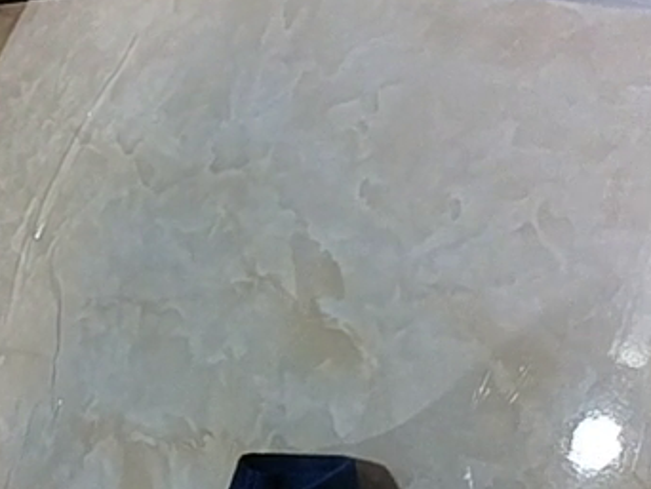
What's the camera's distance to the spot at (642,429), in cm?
14.5 centimetres
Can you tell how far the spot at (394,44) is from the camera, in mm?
222 millimetres
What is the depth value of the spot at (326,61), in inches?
9.3 inches
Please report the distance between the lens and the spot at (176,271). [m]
0.239 metres
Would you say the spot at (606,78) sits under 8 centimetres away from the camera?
no
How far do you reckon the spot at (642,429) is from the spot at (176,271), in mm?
169 millimetres
